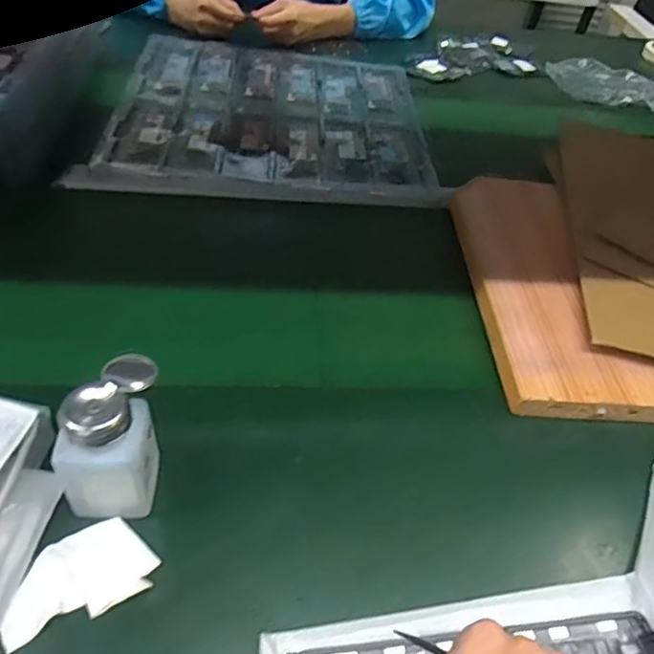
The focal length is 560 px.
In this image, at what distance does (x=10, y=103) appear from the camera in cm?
65.8

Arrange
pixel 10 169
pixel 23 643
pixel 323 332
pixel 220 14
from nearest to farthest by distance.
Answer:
1. pixel 23 643
2. pixel 323 332
3. pixel 10 169
4. pixel 220 14

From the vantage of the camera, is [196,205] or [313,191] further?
[196,205]

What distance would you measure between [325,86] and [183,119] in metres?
0.258

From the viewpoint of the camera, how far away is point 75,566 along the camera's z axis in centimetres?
36.8

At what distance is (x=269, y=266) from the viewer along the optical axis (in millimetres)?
830

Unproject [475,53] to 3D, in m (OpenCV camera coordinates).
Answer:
(0.299, -0.551, 1.123)

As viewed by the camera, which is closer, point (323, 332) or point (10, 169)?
point (323, 332)

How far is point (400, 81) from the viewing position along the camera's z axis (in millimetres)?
966

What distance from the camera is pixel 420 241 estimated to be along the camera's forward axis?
29.19 inches

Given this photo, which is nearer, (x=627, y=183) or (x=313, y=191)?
(x=313, y=191)

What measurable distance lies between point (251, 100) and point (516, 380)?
59.8cm

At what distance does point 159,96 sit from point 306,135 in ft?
0.751

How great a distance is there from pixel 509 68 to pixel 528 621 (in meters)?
1.028

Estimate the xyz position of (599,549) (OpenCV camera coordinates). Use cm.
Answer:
(21.3, 17.3, 43.6)

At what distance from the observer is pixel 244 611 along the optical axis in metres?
0.379

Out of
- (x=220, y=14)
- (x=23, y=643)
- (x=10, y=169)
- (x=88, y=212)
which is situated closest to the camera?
(x=23, y=643)

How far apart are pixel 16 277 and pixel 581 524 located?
0.701 metres

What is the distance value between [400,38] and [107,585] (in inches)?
45.07

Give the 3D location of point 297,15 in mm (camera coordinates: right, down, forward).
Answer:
(-52, -557, 1001)

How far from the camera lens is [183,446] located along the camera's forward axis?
43.7 centimetres

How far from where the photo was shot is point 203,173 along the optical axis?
2.306 feet

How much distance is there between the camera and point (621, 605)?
399mm
